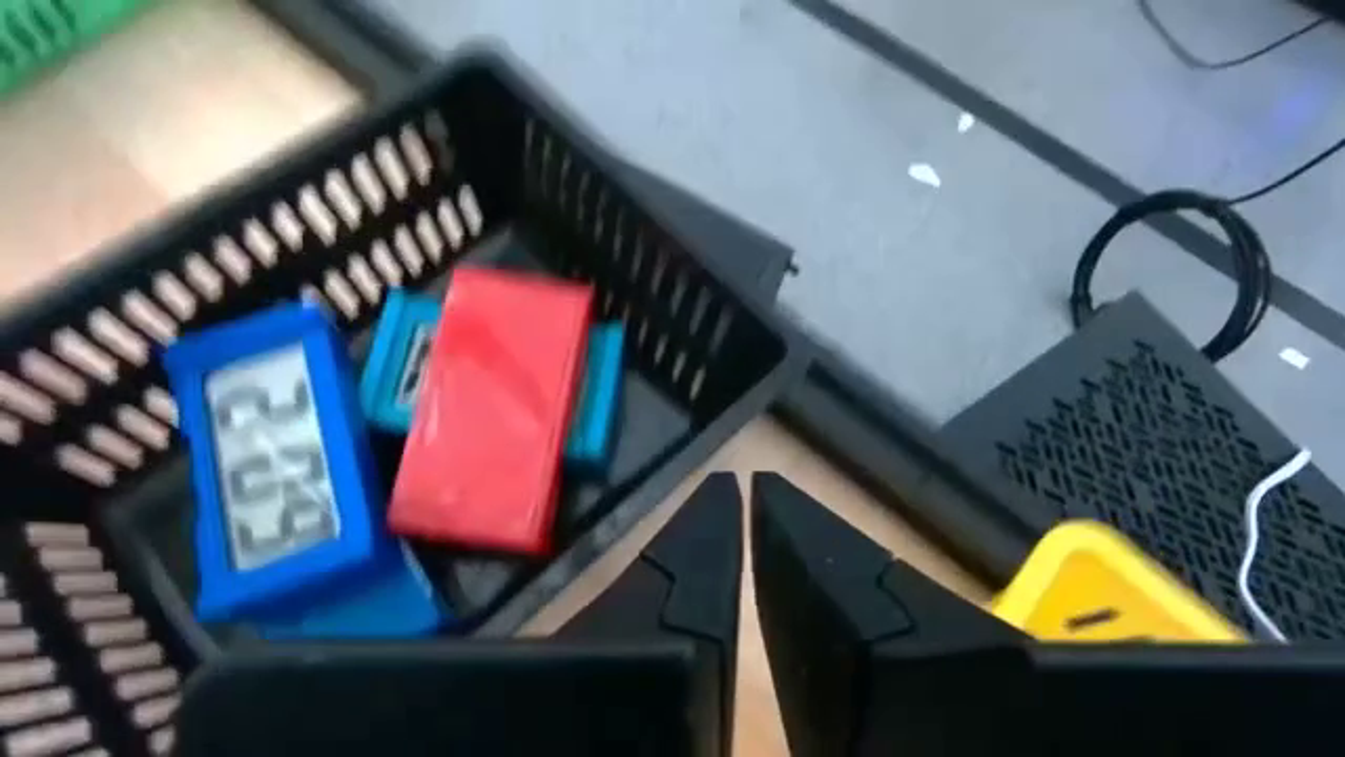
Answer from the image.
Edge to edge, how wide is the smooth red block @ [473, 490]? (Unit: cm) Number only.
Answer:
3.3
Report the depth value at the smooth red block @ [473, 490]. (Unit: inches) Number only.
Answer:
5.9
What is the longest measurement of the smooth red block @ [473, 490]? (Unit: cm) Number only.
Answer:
6.6
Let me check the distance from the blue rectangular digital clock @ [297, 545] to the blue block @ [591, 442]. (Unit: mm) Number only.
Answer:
67
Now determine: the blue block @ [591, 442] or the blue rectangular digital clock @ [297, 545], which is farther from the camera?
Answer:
blue block
